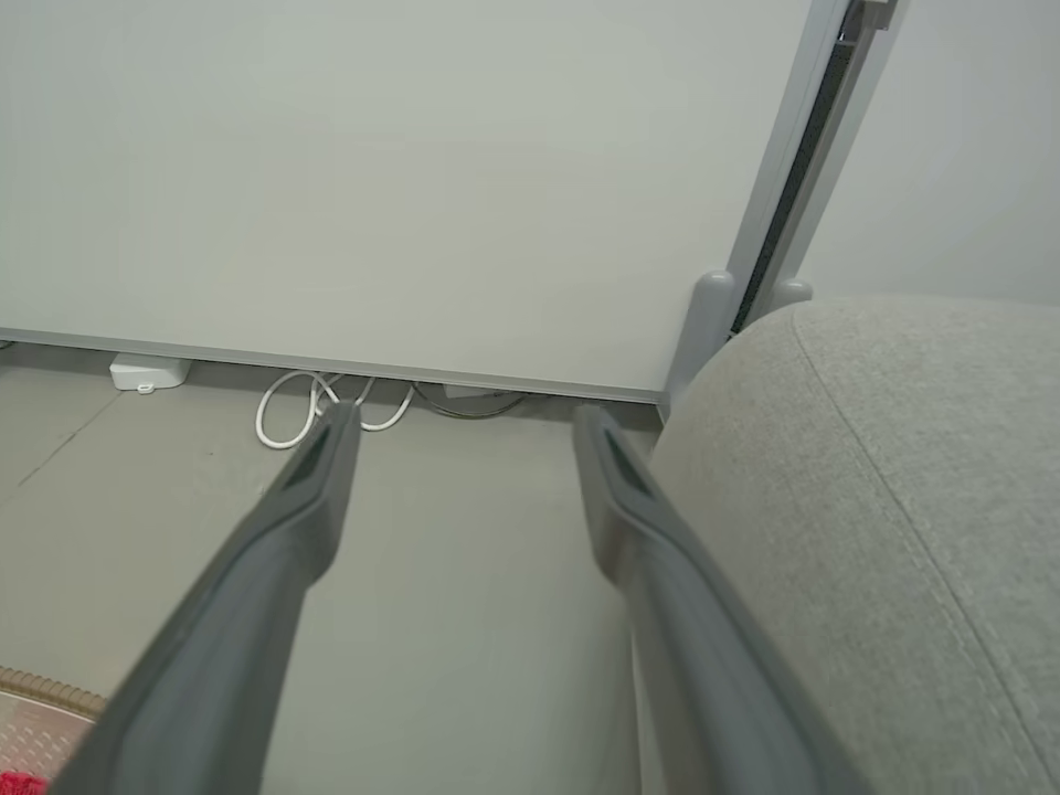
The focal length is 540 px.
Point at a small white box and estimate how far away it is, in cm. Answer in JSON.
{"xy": [148, 371], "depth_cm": 73.8}
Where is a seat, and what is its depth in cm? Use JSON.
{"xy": [928, 496], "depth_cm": 17.9}
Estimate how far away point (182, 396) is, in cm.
73.9
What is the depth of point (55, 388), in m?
0.738
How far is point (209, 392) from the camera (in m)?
0.746
